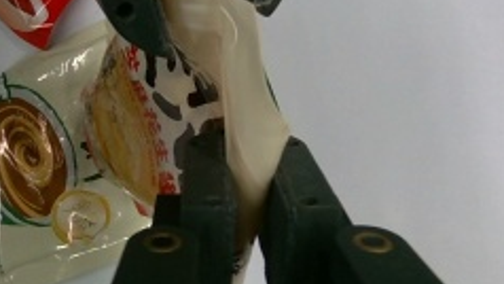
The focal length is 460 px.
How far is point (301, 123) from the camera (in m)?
0.28
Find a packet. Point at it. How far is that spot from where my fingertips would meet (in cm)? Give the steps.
Where the fingertips would meet: pixel (238, 166), depth ≈ 11.2 cm
Packet: pixel (45, 217), depth ≈ 22.5 cm
Forward = object depth - fingertip depth = 22.5 - 11.2 = 11.3 cm
Right of the fingertips ≈ -8.6 cm
Down from the fingertips ≈ 3.2 cm
Straight-line distance = sqrt(forward^2 + right^2 + down^2) = sqrt(11.3^2 + (-8.6)^2 + 3.2^2) = 14.6 cm
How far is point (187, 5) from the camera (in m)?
0.07
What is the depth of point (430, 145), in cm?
29.1
